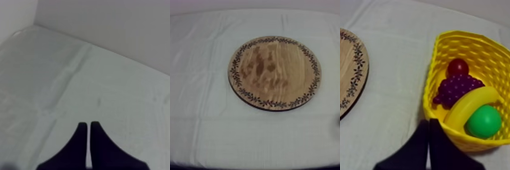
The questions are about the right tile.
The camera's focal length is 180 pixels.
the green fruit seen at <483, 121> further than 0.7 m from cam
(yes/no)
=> No
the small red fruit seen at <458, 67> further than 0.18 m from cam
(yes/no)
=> Yes
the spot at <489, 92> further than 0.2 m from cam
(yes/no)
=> Yes
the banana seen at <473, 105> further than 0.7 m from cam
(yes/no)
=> No
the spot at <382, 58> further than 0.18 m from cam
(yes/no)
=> Yes
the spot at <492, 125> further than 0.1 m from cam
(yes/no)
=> Yes
